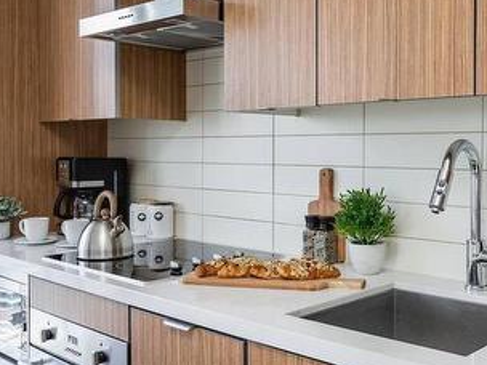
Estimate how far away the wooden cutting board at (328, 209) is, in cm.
206.8
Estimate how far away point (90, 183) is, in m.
2.76
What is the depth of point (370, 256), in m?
1.83
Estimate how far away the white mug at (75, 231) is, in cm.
248.2
